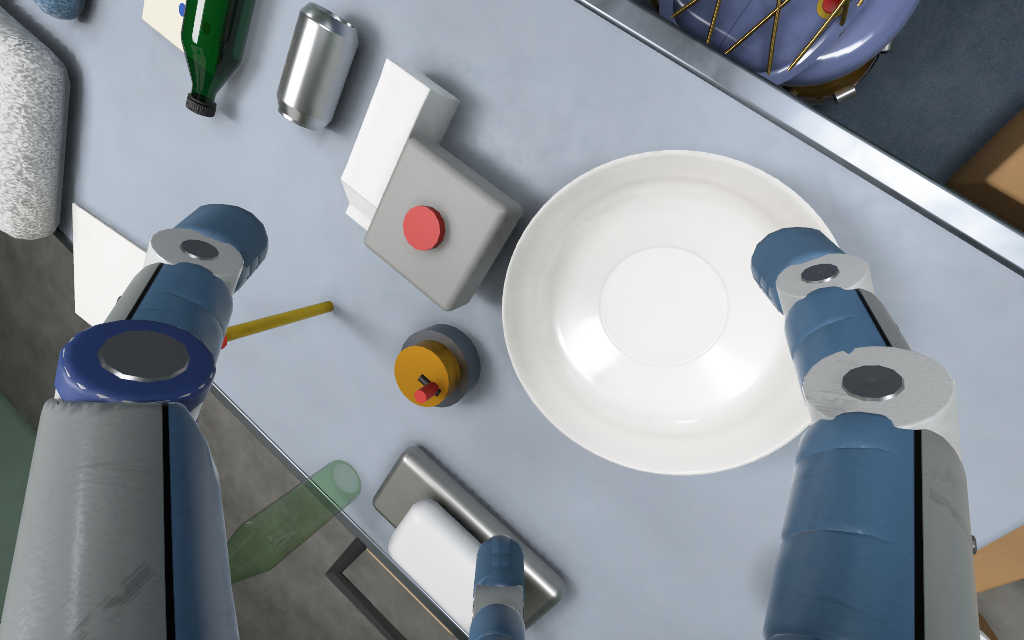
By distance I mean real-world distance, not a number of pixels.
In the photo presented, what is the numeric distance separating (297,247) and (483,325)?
305mm

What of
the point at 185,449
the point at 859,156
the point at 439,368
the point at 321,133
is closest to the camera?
the point at 185,449

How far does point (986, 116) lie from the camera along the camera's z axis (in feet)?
2.969

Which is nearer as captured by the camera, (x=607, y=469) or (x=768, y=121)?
(x=768, y=121)

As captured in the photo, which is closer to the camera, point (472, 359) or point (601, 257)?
point (601, 257)

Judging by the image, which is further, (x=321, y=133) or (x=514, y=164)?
(x=321, y=133)

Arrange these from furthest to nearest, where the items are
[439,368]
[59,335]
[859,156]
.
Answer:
[59,335]
[439,368]
[859,156]

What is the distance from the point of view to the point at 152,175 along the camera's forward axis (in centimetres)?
71.2

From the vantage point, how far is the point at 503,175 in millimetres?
477

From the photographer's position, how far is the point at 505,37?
441 millimetres

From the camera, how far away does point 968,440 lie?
0.370 m

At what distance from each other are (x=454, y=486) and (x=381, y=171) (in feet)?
1.328

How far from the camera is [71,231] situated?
2.785ft

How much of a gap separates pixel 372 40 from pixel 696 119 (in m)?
0.368

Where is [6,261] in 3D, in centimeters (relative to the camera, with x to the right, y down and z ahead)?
(-325.8, -37.7, 283.4)

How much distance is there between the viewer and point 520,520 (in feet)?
1.906

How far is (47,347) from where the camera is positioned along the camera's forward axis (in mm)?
2894

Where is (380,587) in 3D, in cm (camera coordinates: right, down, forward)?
(-63.0, 128.1, 210.5)

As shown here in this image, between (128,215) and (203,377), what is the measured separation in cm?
95.1

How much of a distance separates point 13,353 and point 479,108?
4430mm

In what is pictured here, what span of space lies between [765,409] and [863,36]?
2.636 feet

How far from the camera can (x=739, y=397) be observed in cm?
40.8

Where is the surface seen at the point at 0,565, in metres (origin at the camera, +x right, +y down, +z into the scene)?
(-3.128, 1.501, 2.688)
